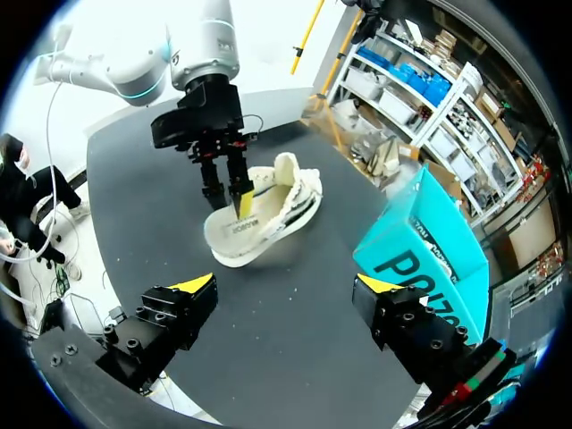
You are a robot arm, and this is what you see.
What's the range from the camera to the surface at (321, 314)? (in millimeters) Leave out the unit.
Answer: 292
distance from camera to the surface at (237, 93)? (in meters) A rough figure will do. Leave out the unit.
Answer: 0.20
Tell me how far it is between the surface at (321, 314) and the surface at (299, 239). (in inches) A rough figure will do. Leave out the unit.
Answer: 6
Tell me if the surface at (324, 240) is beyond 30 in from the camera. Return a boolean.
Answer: false
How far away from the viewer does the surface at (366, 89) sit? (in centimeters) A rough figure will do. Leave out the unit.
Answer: 164
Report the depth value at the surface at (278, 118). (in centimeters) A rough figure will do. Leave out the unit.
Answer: 53
